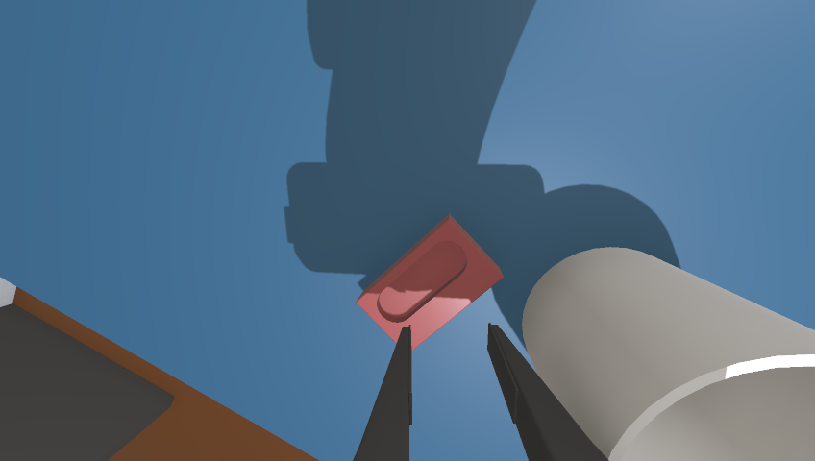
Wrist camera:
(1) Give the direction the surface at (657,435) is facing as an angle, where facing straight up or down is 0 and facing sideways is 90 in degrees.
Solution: 90 degrees.
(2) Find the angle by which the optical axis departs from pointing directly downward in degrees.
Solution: 13 degrees.
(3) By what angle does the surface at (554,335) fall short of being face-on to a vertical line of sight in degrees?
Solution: 90 degrees.
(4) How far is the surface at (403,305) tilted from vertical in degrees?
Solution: 90 degrees.
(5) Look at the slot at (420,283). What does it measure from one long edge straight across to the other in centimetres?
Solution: 2.0 cm.
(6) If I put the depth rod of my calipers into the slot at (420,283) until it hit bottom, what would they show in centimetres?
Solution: 0.6 cm.
